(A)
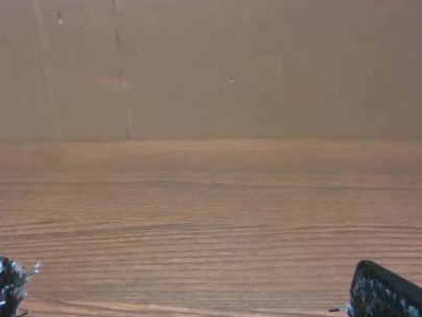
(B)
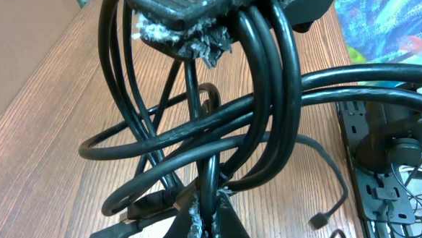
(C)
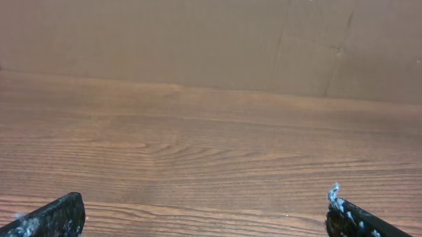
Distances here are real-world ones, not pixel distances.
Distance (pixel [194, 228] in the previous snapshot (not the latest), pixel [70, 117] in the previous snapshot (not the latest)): 54.5 cm
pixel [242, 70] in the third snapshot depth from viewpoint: 60.2 cm
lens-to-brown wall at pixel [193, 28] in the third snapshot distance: 55.7 cm
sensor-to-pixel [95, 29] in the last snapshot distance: 55.7 cm
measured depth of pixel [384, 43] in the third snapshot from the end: 55.9 cm
